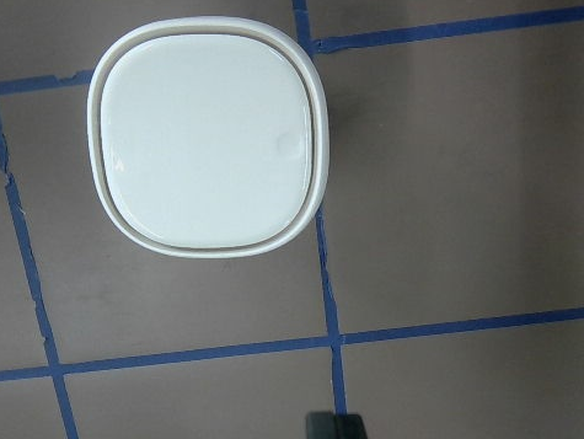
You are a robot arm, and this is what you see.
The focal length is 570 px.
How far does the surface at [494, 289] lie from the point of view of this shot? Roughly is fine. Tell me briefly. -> The distance from the camera to the surface at [494, 289] is 0.47 meters.
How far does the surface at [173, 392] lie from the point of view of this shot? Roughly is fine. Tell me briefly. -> The distance from the camera to the surface at [173, 392] is 0.50 meters.
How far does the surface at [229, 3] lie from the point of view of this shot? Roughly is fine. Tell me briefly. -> The distance from the camera to the surface at [229, 3] is 0.42 meters.
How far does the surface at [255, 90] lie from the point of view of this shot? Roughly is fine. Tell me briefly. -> The distance from the camera to the surface at [255, 90] is 0.30 meters.
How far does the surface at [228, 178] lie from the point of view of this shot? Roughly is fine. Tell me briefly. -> The distance from the camera to the surface at [228, 178] is 0.31 meters.
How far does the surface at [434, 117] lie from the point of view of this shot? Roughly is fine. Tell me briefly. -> The distance from the camera to the surface at [434, 117] is 0.44 meters.
